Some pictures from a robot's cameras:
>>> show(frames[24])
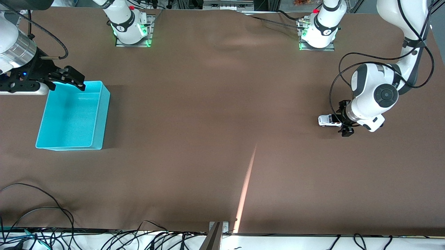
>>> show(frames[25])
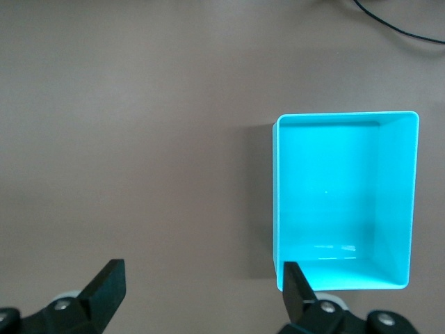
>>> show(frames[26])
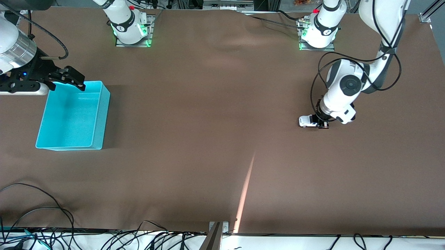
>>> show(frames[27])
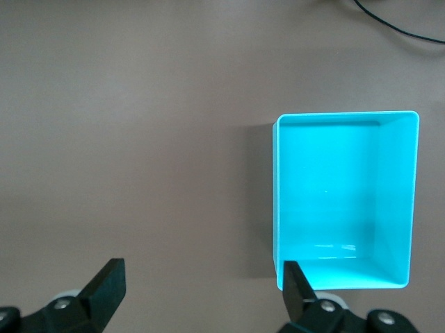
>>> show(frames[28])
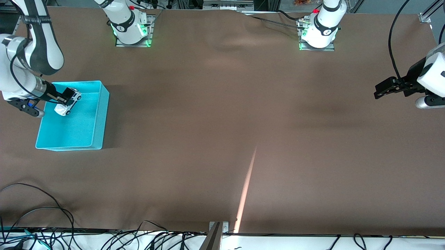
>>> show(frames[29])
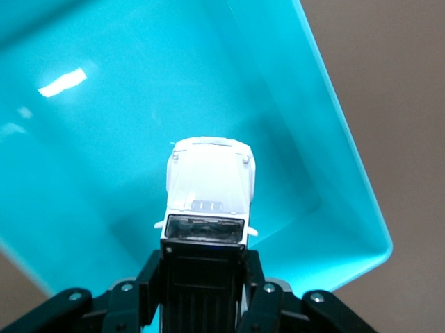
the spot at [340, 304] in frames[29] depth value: 10.3 centimetres.
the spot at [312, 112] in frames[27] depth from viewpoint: 55.2 centimetres.
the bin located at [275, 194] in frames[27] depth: 53.0 centimetres.
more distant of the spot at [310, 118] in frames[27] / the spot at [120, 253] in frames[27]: The spot at [120, 253] in frames[27].
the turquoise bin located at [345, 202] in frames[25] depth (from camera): 57.6 centimetres.
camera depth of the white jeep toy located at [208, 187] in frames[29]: 15.1 centimetres.
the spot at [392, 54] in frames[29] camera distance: 28.5 centimetres.
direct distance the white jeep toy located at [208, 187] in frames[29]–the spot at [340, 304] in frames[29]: 8.3 centimetres.
